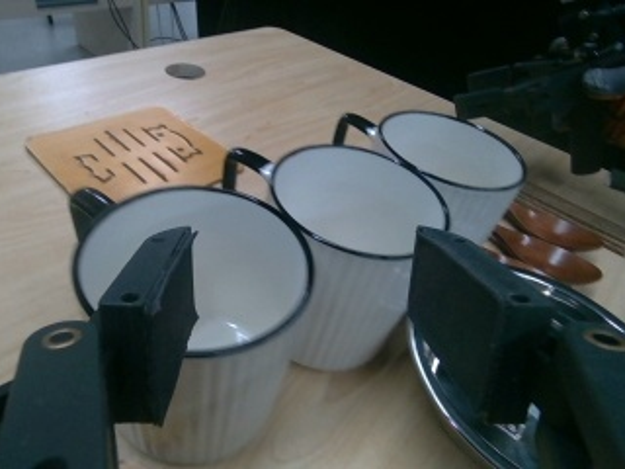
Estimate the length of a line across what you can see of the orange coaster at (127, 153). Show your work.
Actual size ≈ 14.6 cm
Edge pixels: (45, 169), (213, 140)
Apparent size = √((213 − 45)² + (169 − 140)²) = 170 px
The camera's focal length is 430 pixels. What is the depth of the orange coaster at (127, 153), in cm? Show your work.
Distance = focal length × actual size ÷ apparent size = 430 × 14.6 ÷ 170 = 36.9 cm
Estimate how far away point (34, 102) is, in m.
0.420
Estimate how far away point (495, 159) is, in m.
0.259
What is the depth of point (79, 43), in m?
2.026
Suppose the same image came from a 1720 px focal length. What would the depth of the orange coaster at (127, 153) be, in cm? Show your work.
Distance = focal length × actual size ÷ apparent size = 1720 × 14.6 ÷ 170 = 147.7 cm
